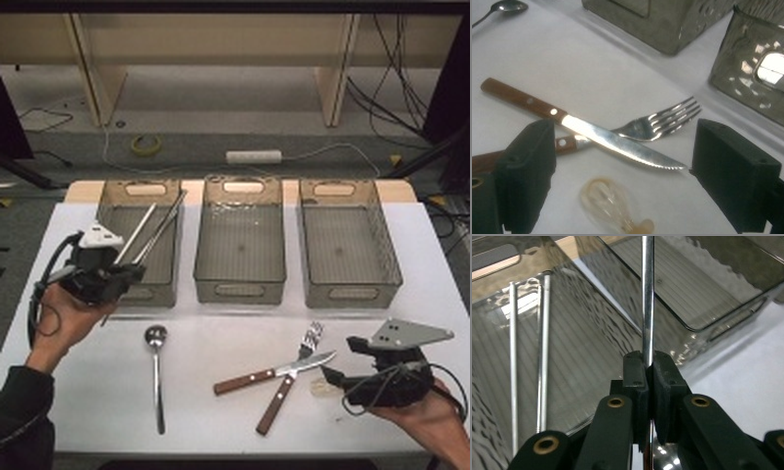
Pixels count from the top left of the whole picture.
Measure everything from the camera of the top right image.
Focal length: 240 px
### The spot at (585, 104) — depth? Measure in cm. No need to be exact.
Roughly 22 cm.

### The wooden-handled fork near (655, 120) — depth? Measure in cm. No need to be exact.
Roughly 21 cm.

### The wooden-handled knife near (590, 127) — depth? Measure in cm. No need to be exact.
Roughly 20 cm.

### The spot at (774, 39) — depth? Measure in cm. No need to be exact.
Roughly 17 cm.

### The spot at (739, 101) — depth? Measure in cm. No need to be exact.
Roughly 22 cm.

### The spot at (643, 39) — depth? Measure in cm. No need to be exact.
Roughly 27 cm.

